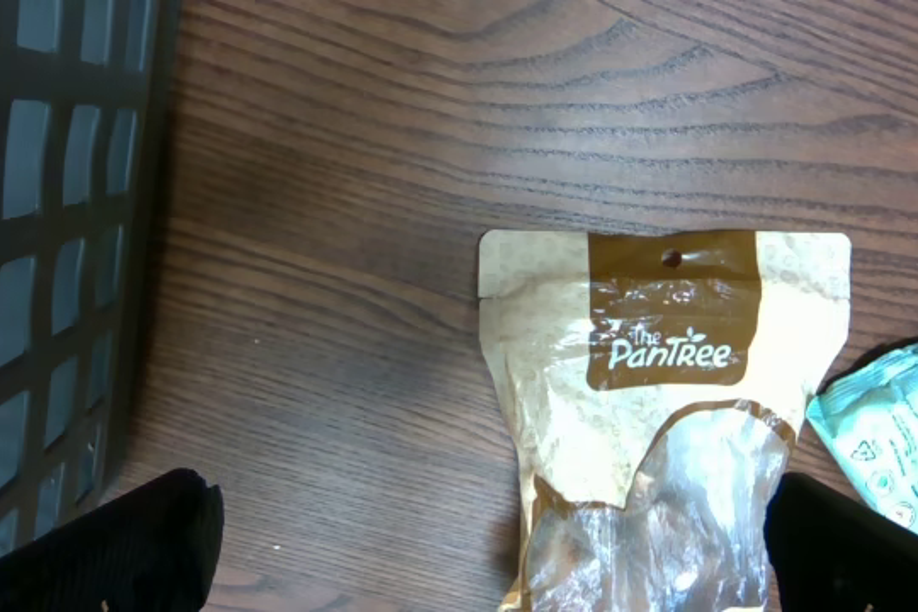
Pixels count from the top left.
The left-right offset of the tan label @ (674, 283) with respect to the end effector is 7.8 cm right.
The camera is separated from the packet @ (663, 339) by 21.7 cm.
Ignoring sideways offset, the tan label @ (674, 283) is ahead of the fingertips along the gripper's axis by 12.7 cm.
With the gripper as reference, the packet @ (663, 339) sits to the right.
